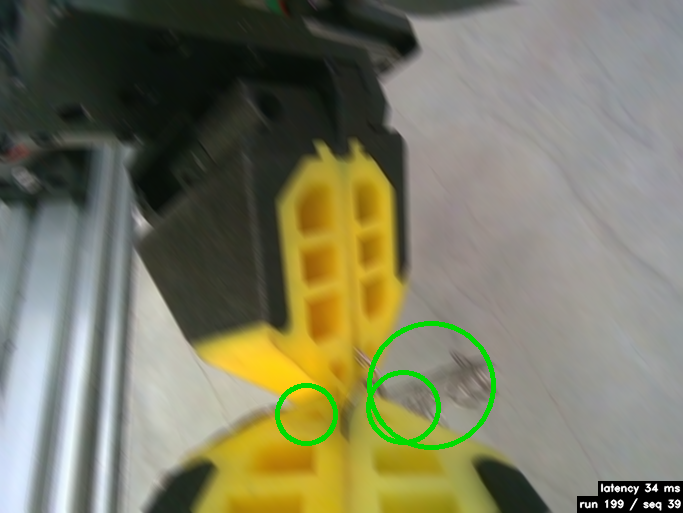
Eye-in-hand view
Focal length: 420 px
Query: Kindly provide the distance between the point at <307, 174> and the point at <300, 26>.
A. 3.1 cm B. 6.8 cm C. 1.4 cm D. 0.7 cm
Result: A
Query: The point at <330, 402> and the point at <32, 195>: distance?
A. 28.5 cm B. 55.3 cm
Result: A
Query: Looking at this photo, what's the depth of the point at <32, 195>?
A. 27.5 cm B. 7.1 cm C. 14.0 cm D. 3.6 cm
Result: A
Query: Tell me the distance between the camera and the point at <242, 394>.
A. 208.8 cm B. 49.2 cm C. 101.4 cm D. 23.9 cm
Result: D
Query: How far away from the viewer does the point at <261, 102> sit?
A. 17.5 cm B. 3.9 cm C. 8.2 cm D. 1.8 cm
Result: C
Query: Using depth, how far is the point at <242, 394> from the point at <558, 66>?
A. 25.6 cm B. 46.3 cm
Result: B
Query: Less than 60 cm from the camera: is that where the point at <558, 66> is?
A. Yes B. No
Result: A
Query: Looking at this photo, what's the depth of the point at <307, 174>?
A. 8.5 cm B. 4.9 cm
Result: A
